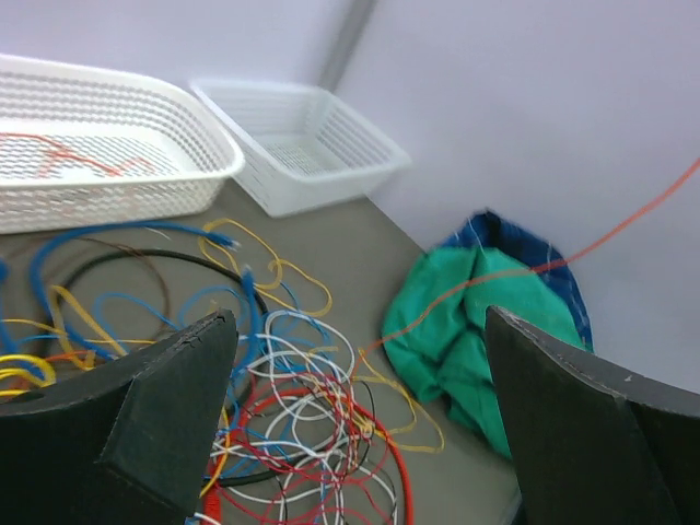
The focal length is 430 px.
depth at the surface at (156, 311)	17.5 inches
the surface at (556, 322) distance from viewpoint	21.0 inches
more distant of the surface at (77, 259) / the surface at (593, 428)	the surface at (77, 259)
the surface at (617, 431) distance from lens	2.8 inches
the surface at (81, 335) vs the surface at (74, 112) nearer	the surface at (81, 335)
